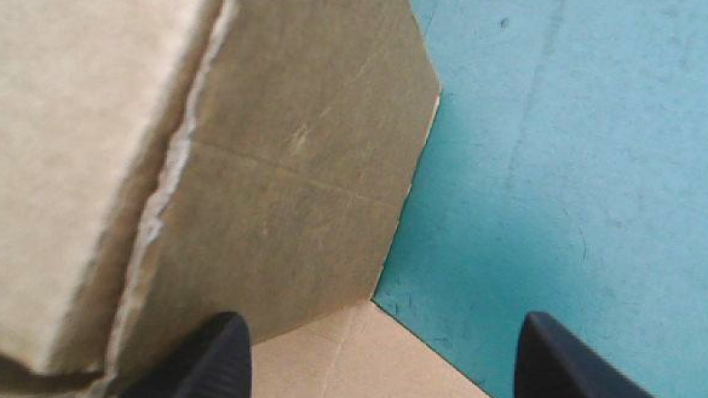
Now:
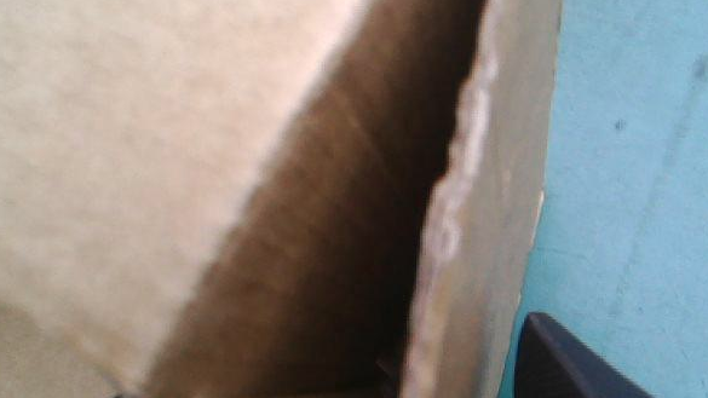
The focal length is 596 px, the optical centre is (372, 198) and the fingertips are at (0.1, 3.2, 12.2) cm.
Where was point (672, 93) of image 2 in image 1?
out of view
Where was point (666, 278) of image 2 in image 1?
[548, 153]
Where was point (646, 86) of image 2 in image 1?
out of view
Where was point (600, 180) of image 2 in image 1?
[490, 75]
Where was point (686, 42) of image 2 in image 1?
out of view
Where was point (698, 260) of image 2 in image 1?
[574, 134]
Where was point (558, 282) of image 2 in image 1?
[461, 168]
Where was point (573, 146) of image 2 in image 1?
[465, 47]
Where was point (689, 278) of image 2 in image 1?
[566, 150]
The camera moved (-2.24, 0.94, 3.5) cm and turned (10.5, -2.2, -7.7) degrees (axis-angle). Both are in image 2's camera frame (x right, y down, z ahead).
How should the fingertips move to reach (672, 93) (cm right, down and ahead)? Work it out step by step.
Same point in image 1: out of view, so can't triangulate
Estimated depth ≈ 23.6 cm
Right of the camera ≈ 11.7 cm
Down from the camera ≈ -4.1 cm
From the fingertips = (right, down, depth) - fingertips = (11.7, -4.1, 23.6) - (0.1, 3.2, 12.2) = (11.6, -7.3, 11.4) cm
Between the fingers? no
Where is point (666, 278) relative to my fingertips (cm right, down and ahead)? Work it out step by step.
Same point in image 1: (548, 153)
Lens distortion: small
With the camera's turn undone = (548, 153) rotated by (-10.5, 2.2, 7.7) degrees = (572, 288)
Shift in x = 572 - 666 = -94 px
Pixels from centre = 572 - 372 = 200 px
Depth = (focal length · move right - pixels from centre · move ahead) / shift = (596 · (-2.24) - 200 · 3.5) / (-94) = (-1335.04 - 700) / (-94) = -2035.04 / (-94) = 21.6 cm
Right of the camera = (x - centre x) · depth / focal length = (666 - 372) · 21.6 / 596 = 10.7 cm
Down from the camera = (y - centre y) · depth / focal length = (278 - 198) · 21.6 / 596 = 2.9 cm
From the fingertips = (right, down, depth) - fingertips = (10.7, 2.9, 21.6) - (0.1, 3.2, 12.2) = (10.6, -0.3, 9.4) cm
Between the fingers? no
